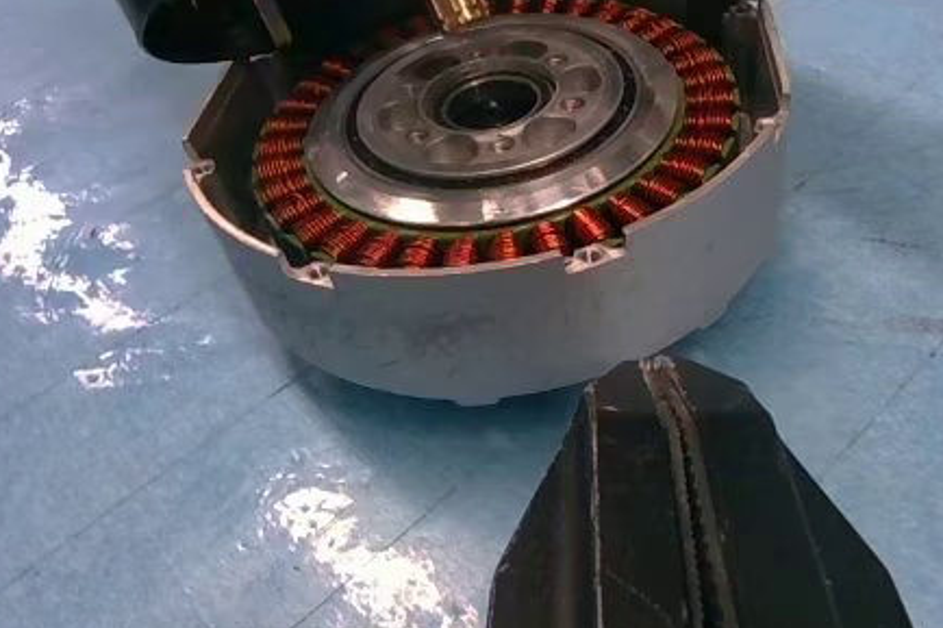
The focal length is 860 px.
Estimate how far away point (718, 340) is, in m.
0.140
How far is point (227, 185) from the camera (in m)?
0.136
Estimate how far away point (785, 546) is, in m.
0.067
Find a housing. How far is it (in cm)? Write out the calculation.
Location: (503, 194)
Endpoints: (245, 283), (786, 80)
Size in pixels = sqrt((786 - 245)**2 + (283 - 80)**2) = 578 px
Physical size ~ 8.5 cm
Depth = focal length * physical size / size in pixels = 860 * 8.5 / 578 = 12.6 cm
